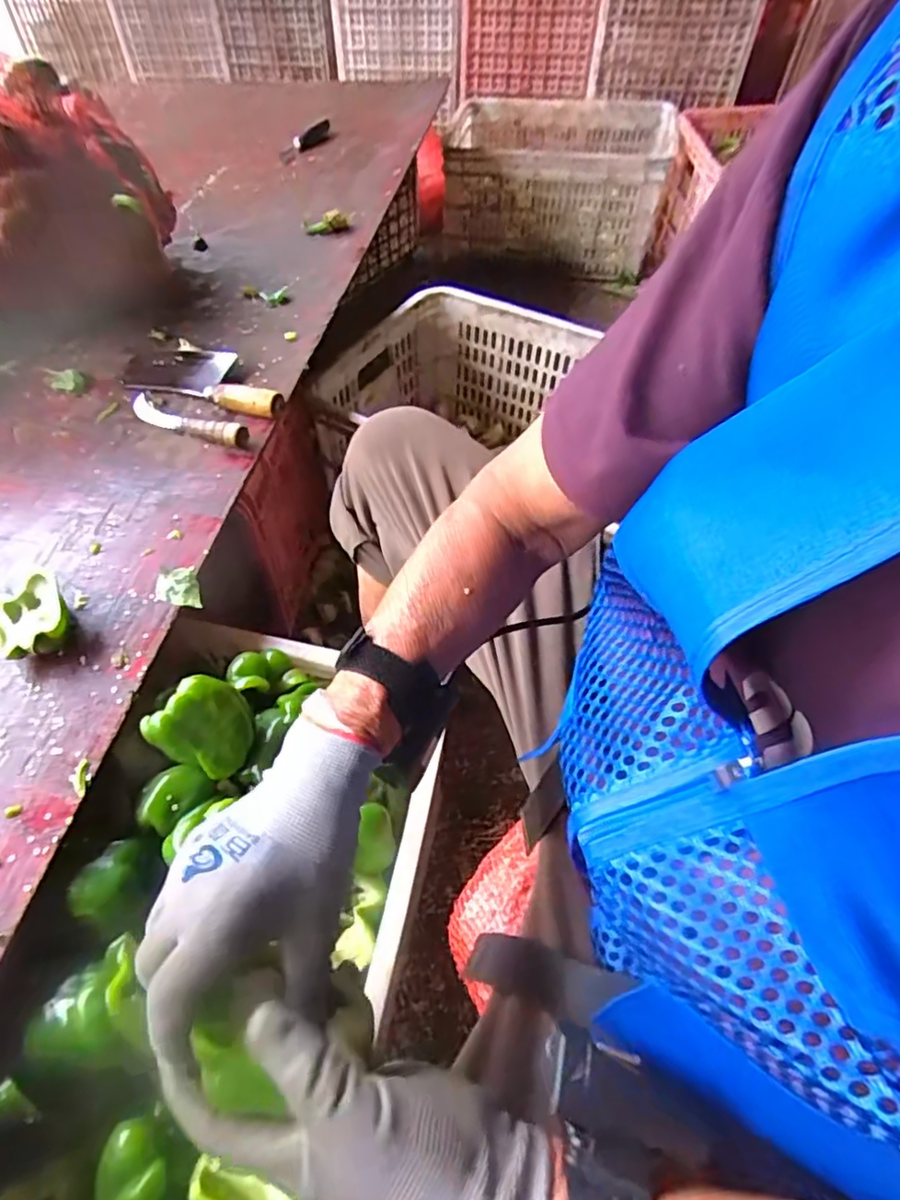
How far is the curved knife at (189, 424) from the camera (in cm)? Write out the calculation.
Opposite edges: (132, 404), (248, 441)
Physical size across the view ≈ 14.2 cm
Size in the image = sqrt((248 - 132)^2 + (441 - 404)^2) = 122 px
Focal length ≈ 620 px
Depth = focal length * physical size / size in the image = 620 * 14.2 / 122 = 72.2 cm
